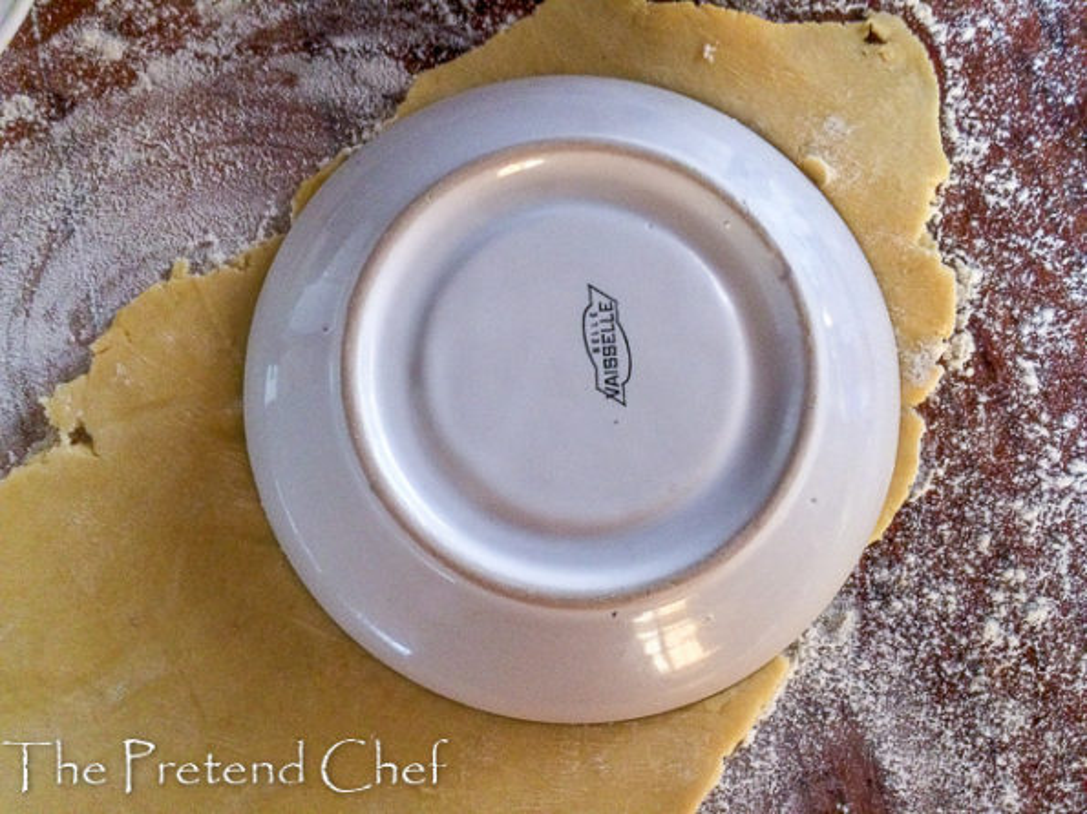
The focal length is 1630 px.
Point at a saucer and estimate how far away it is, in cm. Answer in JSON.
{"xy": [574, 400], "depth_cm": 38.6}
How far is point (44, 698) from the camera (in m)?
0.421
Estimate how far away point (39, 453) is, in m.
0.432
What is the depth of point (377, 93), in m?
0.439
